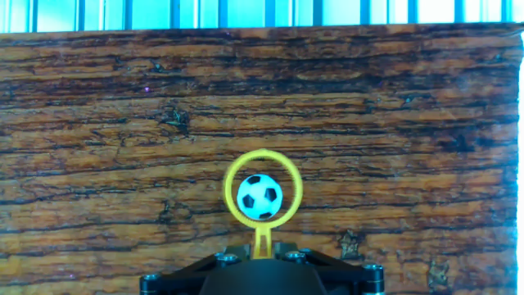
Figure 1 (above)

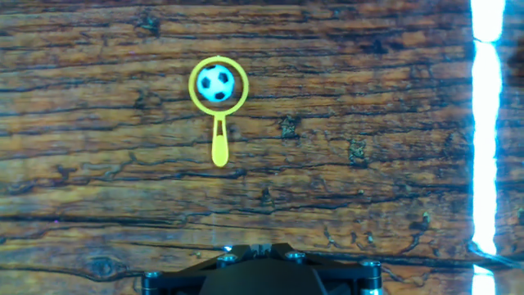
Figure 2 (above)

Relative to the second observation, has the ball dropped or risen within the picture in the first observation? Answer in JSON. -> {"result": "dropped"}
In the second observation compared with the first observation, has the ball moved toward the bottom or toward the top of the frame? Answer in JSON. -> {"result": "toward the top"}
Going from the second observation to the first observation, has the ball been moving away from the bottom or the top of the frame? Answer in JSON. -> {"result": "the top"}
